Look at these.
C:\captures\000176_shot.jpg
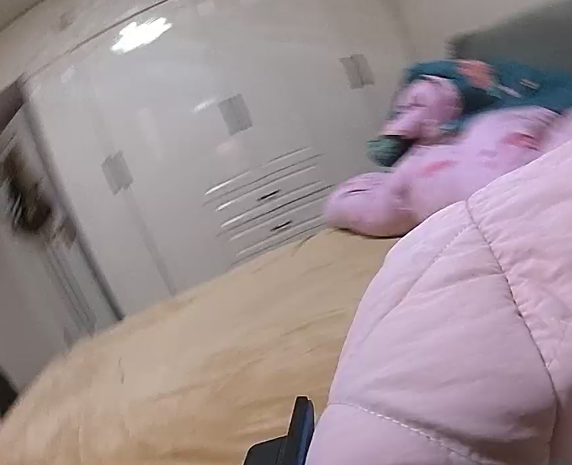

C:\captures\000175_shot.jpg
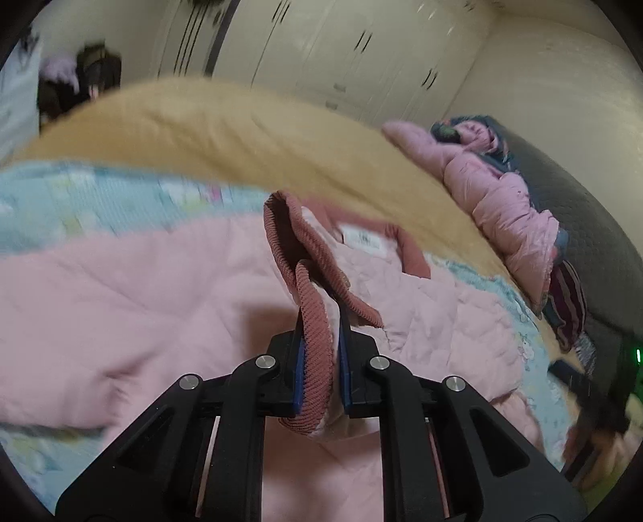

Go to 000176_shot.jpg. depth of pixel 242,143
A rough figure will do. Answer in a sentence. Along the camera's viewing axis, pixel 242,143 is 2.4 m out.
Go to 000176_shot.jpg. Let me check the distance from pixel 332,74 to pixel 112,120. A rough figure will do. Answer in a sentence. distance from pixel 332,74 to pixel 112,120 is roughly 1.4 m
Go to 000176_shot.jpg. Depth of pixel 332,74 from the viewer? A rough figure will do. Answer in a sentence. The camera is separated from pixel 332,74 by 2.4 m.
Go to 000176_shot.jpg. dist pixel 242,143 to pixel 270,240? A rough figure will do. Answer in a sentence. The distance separating pixel 242,143 and pixel 270,240 is roughly 0.6 m.
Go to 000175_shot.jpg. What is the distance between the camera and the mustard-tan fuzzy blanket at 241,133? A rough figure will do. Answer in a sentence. From the lens, the mustard-tan fuzzy blanket at 241,133 is about 0.6 m away.
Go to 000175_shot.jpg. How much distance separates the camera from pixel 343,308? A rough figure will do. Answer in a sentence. Seen from the camera, pixel 343,308 lies at a depth of 0.1 m.
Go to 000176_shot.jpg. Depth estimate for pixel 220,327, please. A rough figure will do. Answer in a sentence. The range from the camera to pixel 220,327 is 1.1 m.
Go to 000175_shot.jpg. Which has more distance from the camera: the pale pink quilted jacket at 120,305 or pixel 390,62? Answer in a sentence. Depth comparison of pixel 390,62 and the pale pink quilted jacket at 120,305: the farther is pixel 390,62.
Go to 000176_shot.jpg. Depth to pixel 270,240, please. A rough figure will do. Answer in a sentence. Pixel 270,240 appears at a camera distance of 2.5 m.
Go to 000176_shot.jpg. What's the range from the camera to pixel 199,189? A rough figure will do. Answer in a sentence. The camera depth at pixel 199,189 is 2.4 m.
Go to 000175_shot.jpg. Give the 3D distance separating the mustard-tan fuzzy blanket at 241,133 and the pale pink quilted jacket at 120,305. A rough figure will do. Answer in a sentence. Between the mustard-tan fuzzy blanket at 241,133 and the pale pink quilted jacket at 120,305, the distance is 0.5 m.
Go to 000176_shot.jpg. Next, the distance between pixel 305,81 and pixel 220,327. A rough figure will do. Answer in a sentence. Measured in 3D, the distance from pixel 305,81 to pixel 220,327 is 1.8 m.
